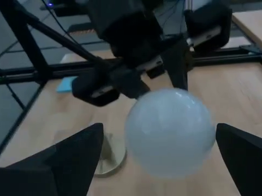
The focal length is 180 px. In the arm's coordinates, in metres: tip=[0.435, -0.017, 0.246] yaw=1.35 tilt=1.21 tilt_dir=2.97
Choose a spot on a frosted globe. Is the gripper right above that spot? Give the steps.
Frosted globe: pixel (169, 132)
Spot straight below the gripper: (159, 129)
Error right in the picture ≈ 0.005 m
Error up in the picture ≈ -0.007 m
Picture right, in the arm's axes = (cos(yaw), sin(yaw)) = (cos(1.35), sin(1.35)) = (0.219, 0.976)
Picture up, in the arm's axes = (-sin(yaw), cos(yaw)) = (-0.976, 0.219)
Move = error right * picture right + error up * picture up = 0.005 * (0.219, 0.976) + (-0.007) * (-0.976, 0.219) = (0.008, 0.003) m
Target = tip + move = (0.435, -0.017) + (0.008, 0.003) = (0.443, -0.014) m
Length of the move = sqrt(0.008^2 + 0.003^2) = 0.009 m
Lined up (within 0.02 m)? 0.009 < 0.02, so yes
